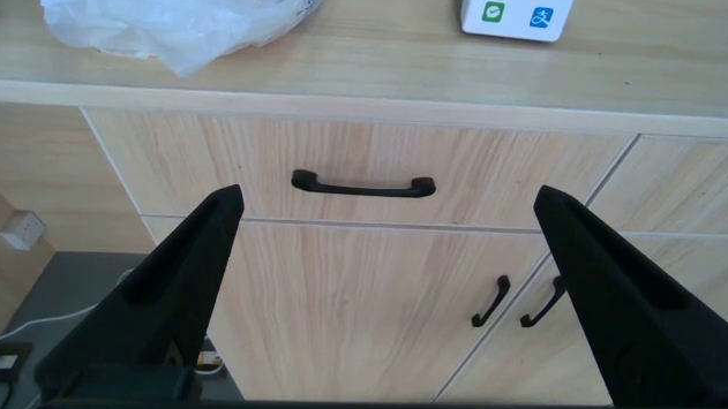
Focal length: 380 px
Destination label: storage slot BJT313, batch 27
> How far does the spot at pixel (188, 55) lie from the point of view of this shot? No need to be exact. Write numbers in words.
twenty-five centimetres
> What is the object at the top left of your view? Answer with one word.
Bag
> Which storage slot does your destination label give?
Slot BJT313
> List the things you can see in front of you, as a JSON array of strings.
["plastic bag", "white object with green and blue icons", "wooden countertop", "drawer", "cabinet doors", "black handles", "wall socket", "white cable", "black gripper fingers"]
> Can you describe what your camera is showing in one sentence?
My two black gripper fingers are in front of a light wood cabinet with black handles, with a crumpled white plastic bag and a white object with green and blue icons on its top.
